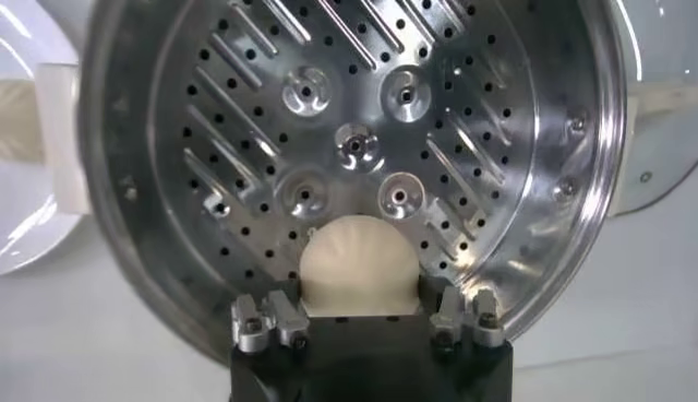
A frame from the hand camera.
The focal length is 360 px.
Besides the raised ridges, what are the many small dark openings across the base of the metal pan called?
Holes
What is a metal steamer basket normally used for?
Steaming food
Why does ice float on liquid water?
Ice floats because it is less dense than liquid water.
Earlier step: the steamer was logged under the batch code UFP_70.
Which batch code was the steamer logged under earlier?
UFP_70
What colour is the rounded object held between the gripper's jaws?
It is a pale cream colour.
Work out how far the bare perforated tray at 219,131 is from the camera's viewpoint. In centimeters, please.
25.2 centimetres
